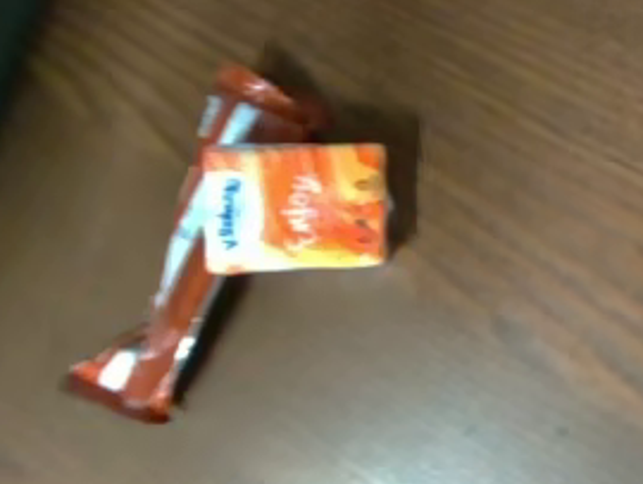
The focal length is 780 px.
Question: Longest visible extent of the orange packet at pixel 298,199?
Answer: It measures roughly 7.3 centimetres.

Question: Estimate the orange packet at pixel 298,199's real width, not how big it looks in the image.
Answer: Roughly 4.9 centimetres.

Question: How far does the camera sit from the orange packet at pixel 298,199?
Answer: 31.3 centimetres or so.

